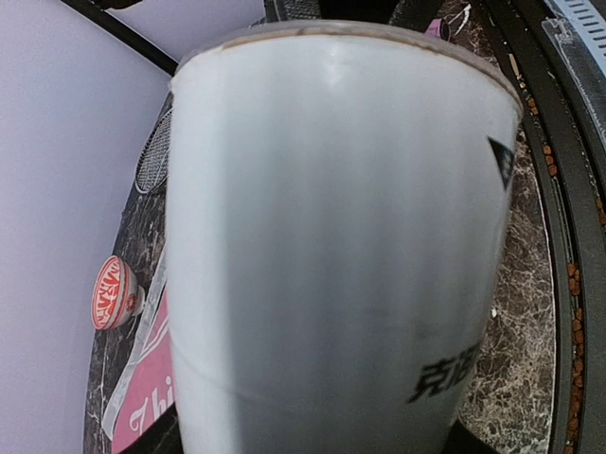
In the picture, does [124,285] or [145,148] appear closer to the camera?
[124,285]

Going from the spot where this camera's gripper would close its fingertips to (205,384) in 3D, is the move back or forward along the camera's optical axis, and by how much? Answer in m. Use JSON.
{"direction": "back", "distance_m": 0.033}

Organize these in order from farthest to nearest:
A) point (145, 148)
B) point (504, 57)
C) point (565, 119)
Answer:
point (145, 148)
point (504, 57)
point (565, 119)

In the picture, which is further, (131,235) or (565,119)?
(131,235)

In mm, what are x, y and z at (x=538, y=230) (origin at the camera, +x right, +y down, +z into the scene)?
(160, 1, 173)

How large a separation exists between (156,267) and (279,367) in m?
0.450

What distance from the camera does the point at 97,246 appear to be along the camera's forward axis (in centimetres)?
61.0

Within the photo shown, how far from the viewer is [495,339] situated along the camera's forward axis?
16.8cm

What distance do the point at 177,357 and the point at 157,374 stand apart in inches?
13.83

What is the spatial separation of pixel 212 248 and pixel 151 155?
0.675 m

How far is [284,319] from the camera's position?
0.053 m

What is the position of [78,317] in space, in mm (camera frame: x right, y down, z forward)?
(-445, 183, 549)

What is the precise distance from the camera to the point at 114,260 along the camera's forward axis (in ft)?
1.461

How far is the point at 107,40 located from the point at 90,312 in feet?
2.233

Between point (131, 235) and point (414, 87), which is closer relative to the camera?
point (414, 87)

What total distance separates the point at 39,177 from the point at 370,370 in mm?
724

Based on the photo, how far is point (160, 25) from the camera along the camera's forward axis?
0.690 m

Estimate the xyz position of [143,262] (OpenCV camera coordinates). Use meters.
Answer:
(-0.247, 0.056, 0.491)

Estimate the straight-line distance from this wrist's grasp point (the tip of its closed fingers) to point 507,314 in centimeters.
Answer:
15.2

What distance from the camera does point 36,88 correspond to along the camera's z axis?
51.2 centimetres

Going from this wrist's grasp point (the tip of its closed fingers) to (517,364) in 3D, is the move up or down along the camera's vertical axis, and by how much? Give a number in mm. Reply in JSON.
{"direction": "down", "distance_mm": 29}

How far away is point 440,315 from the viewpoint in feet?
0.178

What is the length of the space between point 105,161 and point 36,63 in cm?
30.3

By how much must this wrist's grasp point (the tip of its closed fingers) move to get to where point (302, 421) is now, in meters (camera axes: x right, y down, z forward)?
(-0.001, -0.017, -0.038)

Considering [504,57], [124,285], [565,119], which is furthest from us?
[124,285]

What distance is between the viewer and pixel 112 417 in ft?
1.144

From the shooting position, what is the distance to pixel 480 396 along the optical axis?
16.0 centimetres
